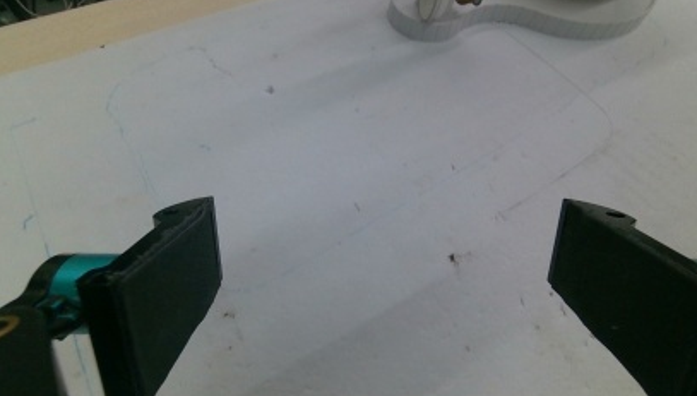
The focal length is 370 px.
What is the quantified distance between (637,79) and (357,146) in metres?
0.23

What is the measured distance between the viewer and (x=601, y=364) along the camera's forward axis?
0.17 meters

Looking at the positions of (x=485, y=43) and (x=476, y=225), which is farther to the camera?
(x=485, y=43)

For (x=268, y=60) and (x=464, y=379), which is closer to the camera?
(x=464, y=379)

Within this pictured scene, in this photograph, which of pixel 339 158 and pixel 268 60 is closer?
pixel 339 158

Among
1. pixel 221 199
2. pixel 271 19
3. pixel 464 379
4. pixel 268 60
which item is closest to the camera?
pixel 464 379

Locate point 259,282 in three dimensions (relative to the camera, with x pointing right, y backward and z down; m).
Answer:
(-0.043, -0.179, 0.040)

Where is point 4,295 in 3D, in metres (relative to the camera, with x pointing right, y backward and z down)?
(-0.158, -0.169, 0.045)

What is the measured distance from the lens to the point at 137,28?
288mm

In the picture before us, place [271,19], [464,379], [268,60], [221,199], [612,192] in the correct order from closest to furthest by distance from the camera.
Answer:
1. [464,379]
2. [221,199]
3. [612,192]
4. [268,60]
5. [271,19]

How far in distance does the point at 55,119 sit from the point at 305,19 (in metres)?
0.18

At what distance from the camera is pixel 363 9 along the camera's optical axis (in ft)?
0.96

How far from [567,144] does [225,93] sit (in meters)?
0.22

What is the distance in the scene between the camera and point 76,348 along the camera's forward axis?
6.34 inches

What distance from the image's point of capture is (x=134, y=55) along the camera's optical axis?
0.819 ft

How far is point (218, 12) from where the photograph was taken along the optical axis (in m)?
0.28

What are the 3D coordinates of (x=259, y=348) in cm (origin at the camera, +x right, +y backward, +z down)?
(-3.9, -16.3, 6.6)

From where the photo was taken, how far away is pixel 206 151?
8.45 inches

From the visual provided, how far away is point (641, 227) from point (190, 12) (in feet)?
1.15

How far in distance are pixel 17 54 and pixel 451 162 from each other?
1.005 feet

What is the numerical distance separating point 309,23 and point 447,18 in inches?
4.08

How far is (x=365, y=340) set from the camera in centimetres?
17.0

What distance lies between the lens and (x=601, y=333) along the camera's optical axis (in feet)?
0.26
